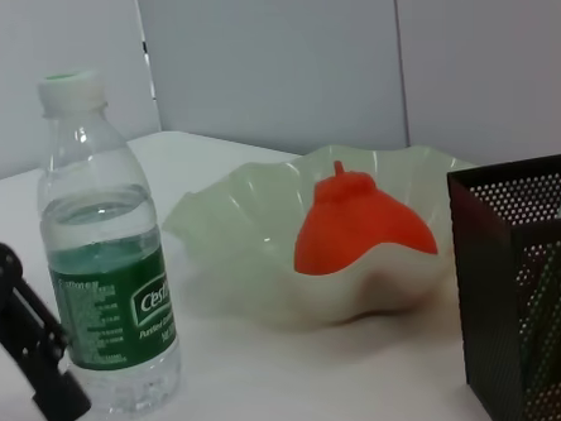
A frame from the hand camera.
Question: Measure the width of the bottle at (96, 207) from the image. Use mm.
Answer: Somewhere near 58 mm.

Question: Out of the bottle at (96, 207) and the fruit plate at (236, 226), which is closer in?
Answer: The bottle is the nearer one.

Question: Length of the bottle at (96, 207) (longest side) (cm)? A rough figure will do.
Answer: About 18 cm, I think.

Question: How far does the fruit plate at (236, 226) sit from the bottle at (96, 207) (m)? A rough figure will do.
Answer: That's roughly 0.21 m.

